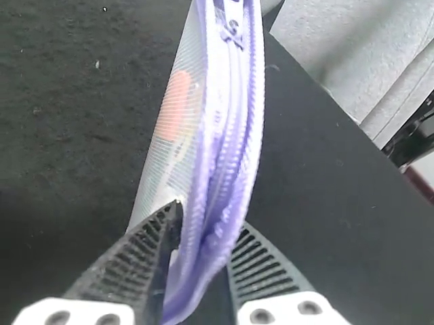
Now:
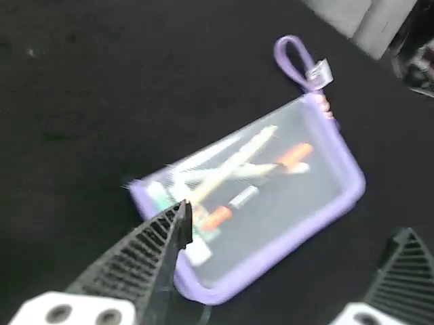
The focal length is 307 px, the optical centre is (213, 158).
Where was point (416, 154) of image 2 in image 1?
[403, 231]
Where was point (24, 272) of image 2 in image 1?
[26, 238]
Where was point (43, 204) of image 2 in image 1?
[64, 179]
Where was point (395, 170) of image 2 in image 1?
[385, 240]
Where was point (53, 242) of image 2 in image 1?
[64, 218]
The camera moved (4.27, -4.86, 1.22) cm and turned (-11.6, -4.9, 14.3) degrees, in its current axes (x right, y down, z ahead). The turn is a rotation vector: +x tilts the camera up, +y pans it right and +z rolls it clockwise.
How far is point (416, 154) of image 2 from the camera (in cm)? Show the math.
In image 1: (403, 231)
Lens distortion: small
Corrected for the turn = (403, 231) rotated by (11.6, 4.9, -14.3) degrees = (444, 116)
Shift in y = 116 - 154 = -38 px
Pixels from centre = 116 - 158 = -42 px
Depth = (focal length * move down - pixels from centre * move ahead) / shift = (307 * (-4.86) - (-42) * 1.22) / (-38) = (-1492.02 - (-51.24)) / (-38) = -1440.78 / (-38) = 37.9 cm
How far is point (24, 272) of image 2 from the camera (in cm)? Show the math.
In image 1: (26, 238)
Lens distortion: small
Corrected for the turn = (26, 238) rotated by (11.6, 4.9, -14.3) degrees = (83, 209)
Shift in y = 209 - 272 = -63 px
Pixels from centre = 209 - 158 = 51 px
Depth = (focal length * move down - pixels from centre * move ahead) / shift = (307 * (-4.86) - 51 * 1.22) / (-63) = (-1492.02 - 62.22) / (-63) = -1554.24 / (-63) = 24.7 cm
